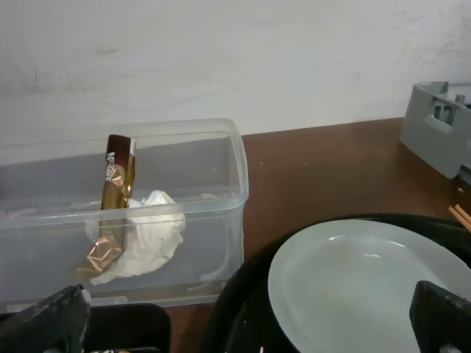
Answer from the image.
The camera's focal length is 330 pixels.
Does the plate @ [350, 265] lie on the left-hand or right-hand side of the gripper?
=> Right
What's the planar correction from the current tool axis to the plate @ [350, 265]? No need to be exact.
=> Right 10 centimetres / down 15 centimetres
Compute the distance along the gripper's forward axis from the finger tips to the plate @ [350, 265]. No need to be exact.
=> 19 centimetres
